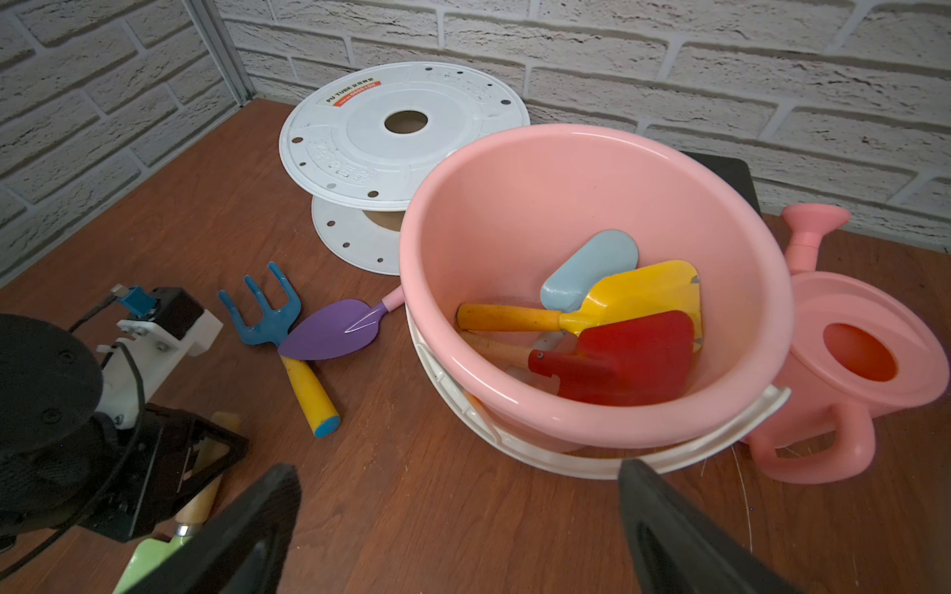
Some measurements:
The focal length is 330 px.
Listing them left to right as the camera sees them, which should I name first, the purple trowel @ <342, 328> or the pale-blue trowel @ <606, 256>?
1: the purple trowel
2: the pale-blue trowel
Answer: 1
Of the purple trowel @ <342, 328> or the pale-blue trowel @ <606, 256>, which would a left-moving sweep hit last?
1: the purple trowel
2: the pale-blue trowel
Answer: 1
